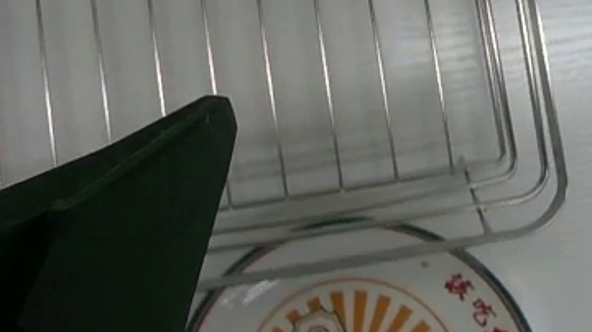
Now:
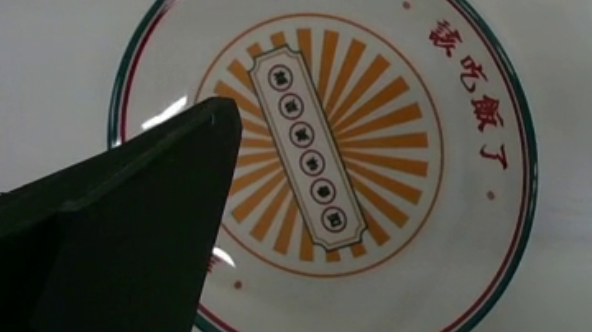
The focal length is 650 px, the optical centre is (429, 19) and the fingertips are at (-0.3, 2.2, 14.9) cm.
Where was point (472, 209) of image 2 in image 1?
out of view
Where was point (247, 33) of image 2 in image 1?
[286, 303]
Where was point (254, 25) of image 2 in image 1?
[291, 295]
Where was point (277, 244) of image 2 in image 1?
out of view
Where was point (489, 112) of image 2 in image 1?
out of view
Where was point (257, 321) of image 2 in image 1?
out of view
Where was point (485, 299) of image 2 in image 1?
out of view
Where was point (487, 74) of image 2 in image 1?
[496, 311]
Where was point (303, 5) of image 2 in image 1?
[335, 274]
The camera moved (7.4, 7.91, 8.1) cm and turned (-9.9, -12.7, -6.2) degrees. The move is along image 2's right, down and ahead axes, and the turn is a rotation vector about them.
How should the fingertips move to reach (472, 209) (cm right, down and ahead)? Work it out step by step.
In image 1: out of view, so can't triangulate
Depth ≈ 27.8 cm
Right of the camera = (x - centre x) * depth / focal length = (472 - 429) * 27.8 / 650 = 1.8 cm
Down from the camera = (y - centre y) * depth / focal length = (209 - 19) * 27.8 / 650 = 8.1 cm
Offset = (right, down, depth) - fingertips = (1.8, 8.1, 27.8) - (-0.3, 2.2, 14.9) = (2.1, 5.9, 12.9) cm
Is that point where the fingertips would close? no
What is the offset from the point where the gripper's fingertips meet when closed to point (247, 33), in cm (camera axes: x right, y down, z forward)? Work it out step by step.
In image 1: (286, 303)
Lens distortion: small
Without the rotation = (286, 303) rotated by (9.9, 12.7, 6.2) degrees = (415, 164)
Shift in x = 415 - 247 = 168 px
Pixels from centre = 415 - 429 = -14 px
Depth = (focal length * move right - pixels from centre * move ahead) / shift = (650 * 7.4 - (-14) * 8.1) / 168 = (4810 - (-113.4)) / 168 = 4923.4 / 168 = 29.3 cm
Right of the camera = (x - centre x) * depth / focal length = (247 - 429) * 29.3 / 650 = -8.2 cm
Down from the camera = (y - centre y) * depth / focal length = (33 - 19) * 29.3 / 650 = 0.6 cm
Offset = (right, down, depth) - fingertips = (-8.2, 0.6, 29.3) - (-0.3, 2.2, 14.9) = (-7.9, -1.6, 14.4) cm
Is that point where the fingertips would close? no
